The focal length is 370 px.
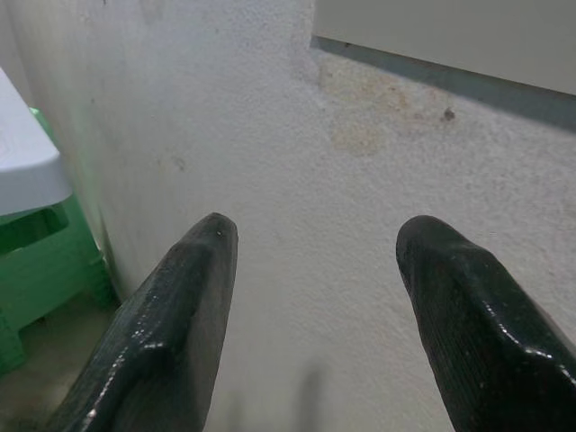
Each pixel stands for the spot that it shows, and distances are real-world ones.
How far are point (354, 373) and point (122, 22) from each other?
48.2cm

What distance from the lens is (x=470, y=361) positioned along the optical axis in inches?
2.54

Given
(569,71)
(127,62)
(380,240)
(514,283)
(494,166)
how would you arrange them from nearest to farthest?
(514,283) < (569,71) < (494,166) < (380,240) < (127,62)

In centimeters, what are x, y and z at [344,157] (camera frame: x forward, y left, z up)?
(21.2, -3.3, 3.2)

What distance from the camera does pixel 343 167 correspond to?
21.4 cm

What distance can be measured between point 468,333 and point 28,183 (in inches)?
14.54

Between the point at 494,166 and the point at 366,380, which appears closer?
the point at 494,166

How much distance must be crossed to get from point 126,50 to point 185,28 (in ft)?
0.630

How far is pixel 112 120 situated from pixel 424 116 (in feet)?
1.907

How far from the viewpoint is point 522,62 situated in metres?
0.128

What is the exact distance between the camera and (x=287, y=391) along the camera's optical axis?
357 mm

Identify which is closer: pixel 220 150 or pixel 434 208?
pixel 434 208

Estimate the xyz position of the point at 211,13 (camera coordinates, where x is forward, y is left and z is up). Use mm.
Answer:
(289, 60, 158)

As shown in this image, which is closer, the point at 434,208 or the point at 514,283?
the point at 514,283

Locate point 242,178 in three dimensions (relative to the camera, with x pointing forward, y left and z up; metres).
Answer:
(0.315, 0.038, 0.029)

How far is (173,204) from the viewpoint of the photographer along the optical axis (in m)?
0.479

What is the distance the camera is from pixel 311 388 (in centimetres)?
31.7

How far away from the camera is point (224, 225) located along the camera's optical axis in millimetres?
91

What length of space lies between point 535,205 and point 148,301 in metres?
0.143

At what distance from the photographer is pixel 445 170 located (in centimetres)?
16.4

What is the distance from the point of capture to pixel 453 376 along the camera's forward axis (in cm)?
7.1

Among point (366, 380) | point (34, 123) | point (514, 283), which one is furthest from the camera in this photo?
point (34, 123)

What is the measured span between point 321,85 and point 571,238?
0.469 ft
